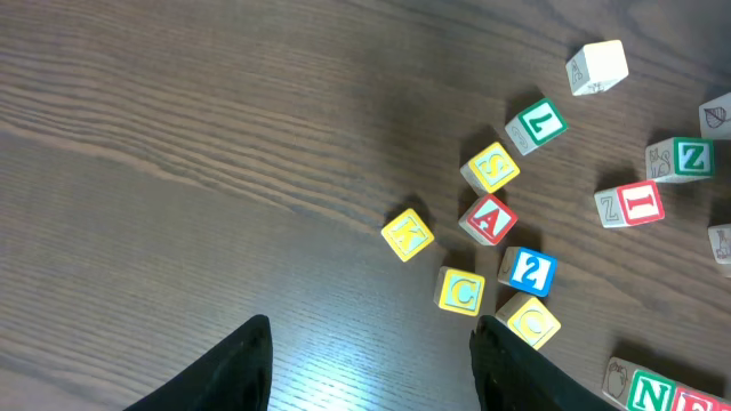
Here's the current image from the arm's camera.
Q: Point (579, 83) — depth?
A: 304 millimeters from the camera.
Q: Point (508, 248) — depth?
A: 298 millimeters from the camera.
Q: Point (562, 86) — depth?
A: 319 millimeters from the camera.
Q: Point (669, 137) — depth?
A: 311 millimeters from the camera.
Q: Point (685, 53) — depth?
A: 318 millimeters from the camera.
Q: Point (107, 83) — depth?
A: 334 millimeters from the camera.
